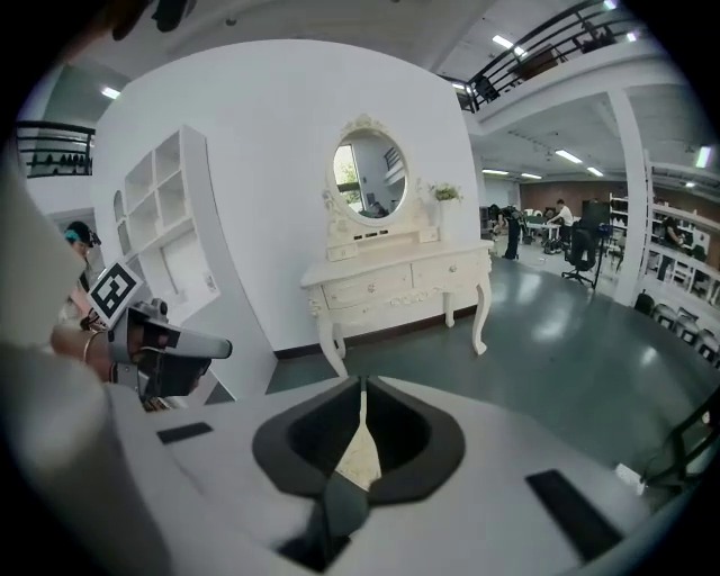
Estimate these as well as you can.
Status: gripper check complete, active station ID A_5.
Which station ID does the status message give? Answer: The active station ID is A_5.
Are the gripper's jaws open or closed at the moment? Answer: The gripper's jaws look closed, with their tips together.
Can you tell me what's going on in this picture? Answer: A wide-angle view over a gripper shows a cream dressing table with an oval mirror against a white wall, a white shelf unit and another hand-held device to the left, and a large workspace with people in the background to the right.
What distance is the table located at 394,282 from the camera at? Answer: 29.0 inches
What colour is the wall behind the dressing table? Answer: The wall is white.
